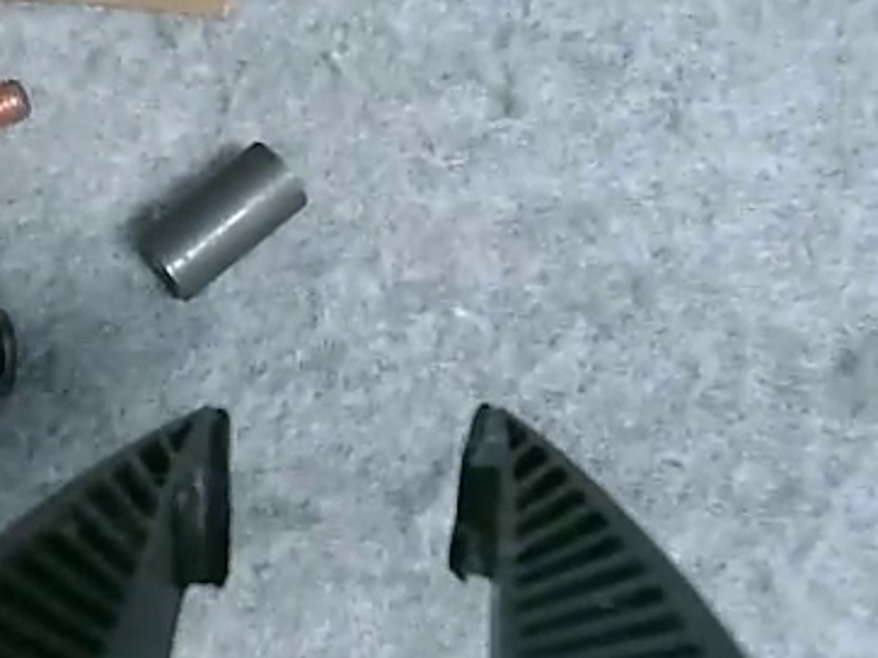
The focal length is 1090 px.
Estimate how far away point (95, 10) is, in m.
0.257
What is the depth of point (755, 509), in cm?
21.6
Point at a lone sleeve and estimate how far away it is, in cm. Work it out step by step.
Position in the image: (221, 216)
Edge pixels: (155, 272), (286, 168)
Apparent size = √((286 − 155)² + (272 − 168)²) = 167 px
Physical size ≈ 3.5 cm
Depth = focal length × physical size ÷ apparent size = 1090 × 3.5 ÷ 167 = 22.8 cm
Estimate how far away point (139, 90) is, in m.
0.250
